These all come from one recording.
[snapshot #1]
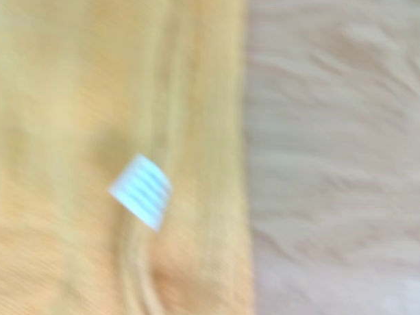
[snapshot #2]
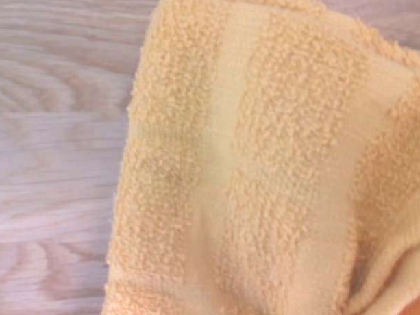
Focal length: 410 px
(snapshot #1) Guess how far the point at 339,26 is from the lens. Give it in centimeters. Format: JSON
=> {"value_cm": 24.9}
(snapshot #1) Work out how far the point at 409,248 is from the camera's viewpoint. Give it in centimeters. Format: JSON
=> {"value_cm": 23.9}
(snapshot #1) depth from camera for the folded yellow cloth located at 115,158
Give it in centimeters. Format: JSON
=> {"value_cm": 23.5}
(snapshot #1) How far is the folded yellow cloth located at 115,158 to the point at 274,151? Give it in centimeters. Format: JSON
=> {"value_cm": 9.2}
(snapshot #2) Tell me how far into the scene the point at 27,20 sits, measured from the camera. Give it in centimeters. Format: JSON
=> {"value_cm": 17.9}
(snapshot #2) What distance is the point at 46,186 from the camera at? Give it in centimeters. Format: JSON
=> {"value_cm": 17.1}
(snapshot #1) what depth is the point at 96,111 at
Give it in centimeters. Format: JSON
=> {"value_cm": 23.8}
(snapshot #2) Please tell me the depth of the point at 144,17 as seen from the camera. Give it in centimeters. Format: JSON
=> {"value_cm": 17.8}
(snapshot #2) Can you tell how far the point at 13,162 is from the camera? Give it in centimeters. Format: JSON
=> {"value_cm": 17.2}
